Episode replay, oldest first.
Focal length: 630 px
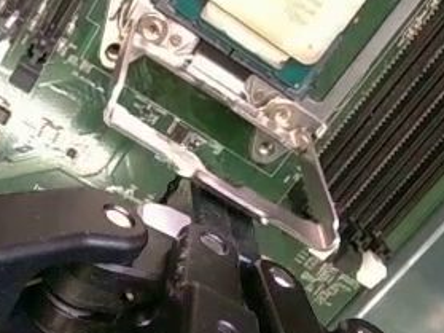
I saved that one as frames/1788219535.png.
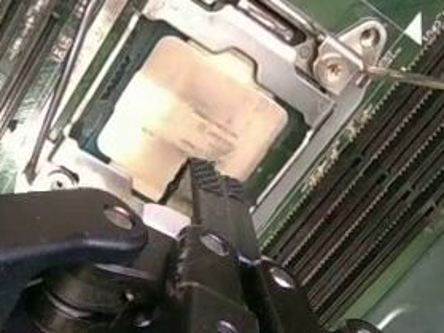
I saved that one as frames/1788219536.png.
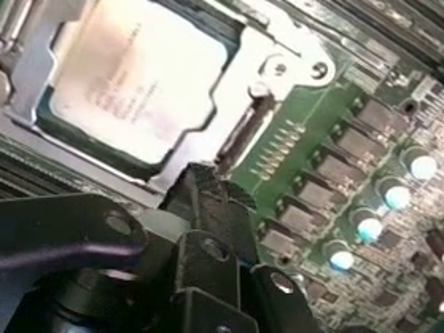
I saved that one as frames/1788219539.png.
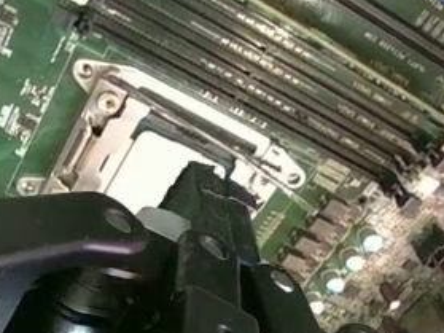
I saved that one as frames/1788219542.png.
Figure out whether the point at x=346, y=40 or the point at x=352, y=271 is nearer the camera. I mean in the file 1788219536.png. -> the point at x=346, y=40
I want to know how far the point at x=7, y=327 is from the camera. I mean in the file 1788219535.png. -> around 3.9 inches
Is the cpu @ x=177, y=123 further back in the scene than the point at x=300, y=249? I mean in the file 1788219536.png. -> nope
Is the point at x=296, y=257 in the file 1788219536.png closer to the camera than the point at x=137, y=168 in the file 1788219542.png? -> yep
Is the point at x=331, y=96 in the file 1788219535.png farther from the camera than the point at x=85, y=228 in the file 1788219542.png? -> yep
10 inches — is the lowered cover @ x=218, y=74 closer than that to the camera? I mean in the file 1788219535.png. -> yep
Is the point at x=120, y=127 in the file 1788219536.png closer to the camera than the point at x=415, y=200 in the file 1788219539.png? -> yep
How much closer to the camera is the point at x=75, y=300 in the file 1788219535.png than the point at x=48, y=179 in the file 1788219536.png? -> 3.1 inches
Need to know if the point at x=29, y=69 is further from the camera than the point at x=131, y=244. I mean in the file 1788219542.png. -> yep
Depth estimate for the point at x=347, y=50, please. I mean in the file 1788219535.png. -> around 7.6 inches
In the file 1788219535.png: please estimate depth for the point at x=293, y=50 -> around 7.3 inches
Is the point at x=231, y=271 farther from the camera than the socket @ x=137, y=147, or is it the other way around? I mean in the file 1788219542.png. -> the socket @ x=137, y=147
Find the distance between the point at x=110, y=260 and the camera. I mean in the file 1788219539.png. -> around 4.0 inches
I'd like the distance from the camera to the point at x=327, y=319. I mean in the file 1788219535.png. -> around 9.2 inches
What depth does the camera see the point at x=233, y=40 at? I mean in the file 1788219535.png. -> around 7.3 inches
